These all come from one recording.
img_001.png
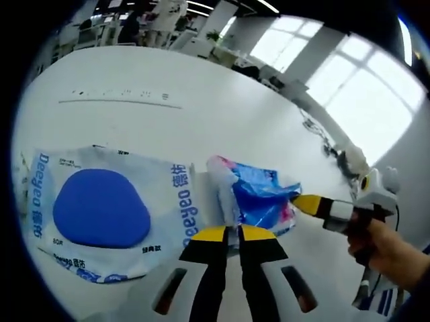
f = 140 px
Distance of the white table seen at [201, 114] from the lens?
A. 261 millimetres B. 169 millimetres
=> A
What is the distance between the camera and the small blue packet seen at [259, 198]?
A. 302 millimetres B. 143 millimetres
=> B
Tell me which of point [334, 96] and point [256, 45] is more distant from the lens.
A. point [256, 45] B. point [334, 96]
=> A
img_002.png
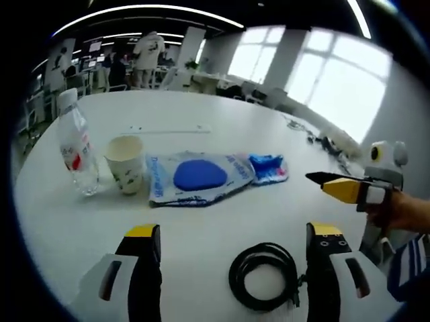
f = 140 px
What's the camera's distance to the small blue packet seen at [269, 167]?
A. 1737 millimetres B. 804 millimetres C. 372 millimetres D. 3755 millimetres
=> C
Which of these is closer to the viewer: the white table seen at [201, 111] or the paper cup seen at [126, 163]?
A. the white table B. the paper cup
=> B
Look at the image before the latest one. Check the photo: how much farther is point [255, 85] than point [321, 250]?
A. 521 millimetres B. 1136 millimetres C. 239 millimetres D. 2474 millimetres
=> A
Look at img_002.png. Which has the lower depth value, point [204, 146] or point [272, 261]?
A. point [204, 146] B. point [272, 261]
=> B
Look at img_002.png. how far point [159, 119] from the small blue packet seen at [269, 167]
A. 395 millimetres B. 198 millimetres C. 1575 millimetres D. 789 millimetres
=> A
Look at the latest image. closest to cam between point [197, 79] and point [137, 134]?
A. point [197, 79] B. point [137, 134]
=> B
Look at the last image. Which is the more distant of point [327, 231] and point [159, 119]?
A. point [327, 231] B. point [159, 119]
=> B
